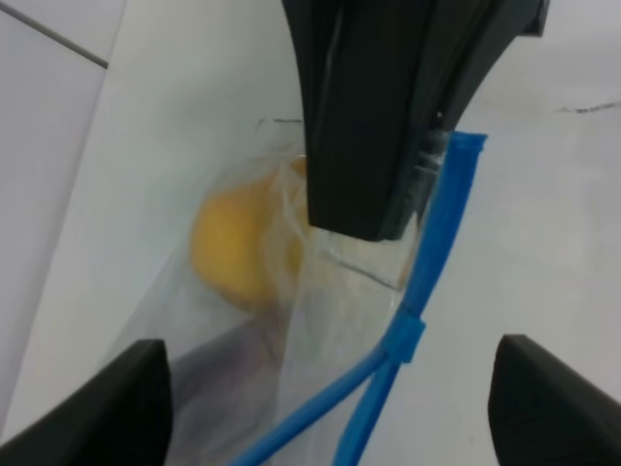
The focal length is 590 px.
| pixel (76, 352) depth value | 47.9cm |
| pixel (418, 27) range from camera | 13.9cm |
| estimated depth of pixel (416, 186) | 15.5cm |
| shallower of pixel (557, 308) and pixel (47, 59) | Pixel (557, 308) |
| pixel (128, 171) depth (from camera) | 51.6cm |
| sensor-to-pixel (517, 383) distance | 10.9cm |
